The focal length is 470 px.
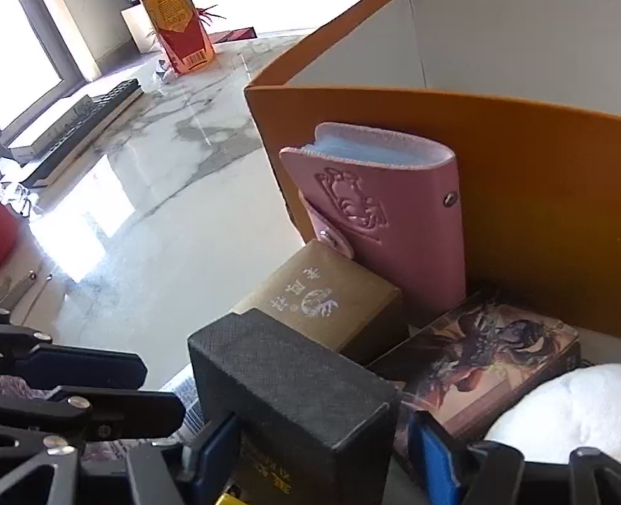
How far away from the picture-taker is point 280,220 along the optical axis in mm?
320

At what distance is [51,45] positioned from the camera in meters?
2.257

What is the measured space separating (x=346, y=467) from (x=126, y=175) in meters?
0.409

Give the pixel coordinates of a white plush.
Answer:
[581, 413]

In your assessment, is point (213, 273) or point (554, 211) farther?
point (213, 273)

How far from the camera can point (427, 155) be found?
0.561ft

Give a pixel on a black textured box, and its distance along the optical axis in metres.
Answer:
(295,413), 0.118 metres

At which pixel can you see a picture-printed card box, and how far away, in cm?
[486, 363], 17.2 cm

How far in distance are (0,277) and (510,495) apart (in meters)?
0.475

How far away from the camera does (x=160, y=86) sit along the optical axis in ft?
2.032

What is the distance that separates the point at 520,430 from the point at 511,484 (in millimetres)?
69

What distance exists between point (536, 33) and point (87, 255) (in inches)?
15.56

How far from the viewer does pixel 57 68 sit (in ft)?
7.678

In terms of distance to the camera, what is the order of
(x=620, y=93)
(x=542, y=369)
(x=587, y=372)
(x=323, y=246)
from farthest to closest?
(x=620, y=93)
(x=323, y=246)
(x=542, y=369)
(x=587, y=372)

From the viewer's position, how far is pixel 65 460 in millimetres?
75

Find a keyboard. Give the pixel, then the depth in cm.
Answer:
(80, 127), 53.7 cm

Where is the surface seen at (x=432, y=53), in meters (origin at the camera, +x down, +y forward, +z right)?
(-0.166, 0.359, 0.098)

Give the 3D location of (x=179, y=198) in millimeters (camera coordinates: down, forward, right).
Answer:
(-46, 382, -108)

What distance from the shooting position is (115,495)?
3.05 inches

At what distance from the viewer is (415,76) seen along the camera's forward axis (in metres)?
0.366

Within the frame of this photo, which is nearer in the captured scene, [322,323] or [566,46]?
[322,323]
